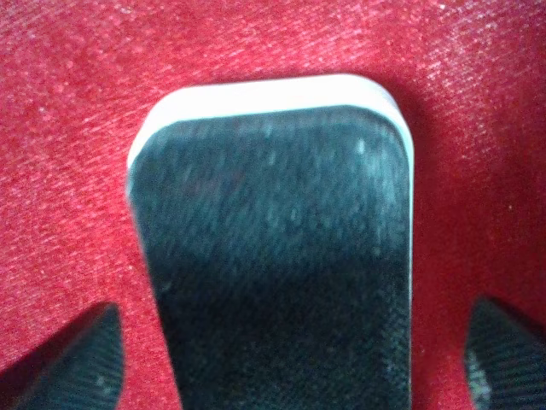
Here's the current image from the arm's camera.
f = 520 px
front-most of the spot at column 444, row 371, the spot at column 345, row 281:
The spot at column 345, row 281.
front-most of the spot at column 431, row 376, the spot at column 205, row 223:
The spot at column 205, row 223.
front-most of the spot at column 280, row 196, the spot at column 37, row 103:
The spot at column 280, row 196.
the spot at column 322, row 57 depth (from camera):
4.8 inches.
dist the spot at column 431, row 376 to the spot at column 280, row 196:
3.7 inches.
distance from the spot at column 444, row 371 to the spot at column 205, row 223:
3.9 inches.
